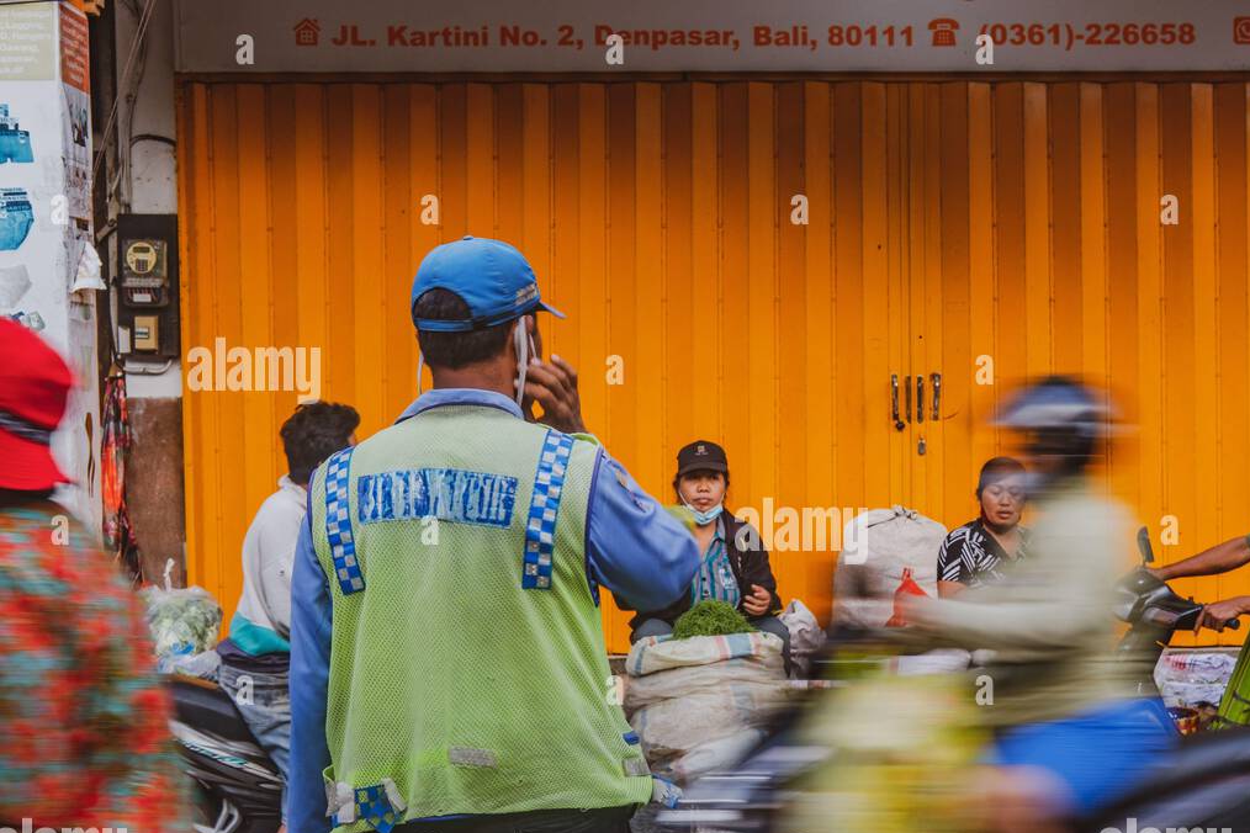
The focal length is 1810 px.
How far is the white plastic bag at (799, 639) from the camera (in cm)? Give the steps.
Edge pixels: (790, 600), (806, 673)
True size ≈ 32.5 cm
Size in the image = √((806 − 790)² + (673 − 600)²) = 75 px
Distance from the camera = focal length × true size / size in the image = 1810 × 32.5 / 75 = 784.3 cm
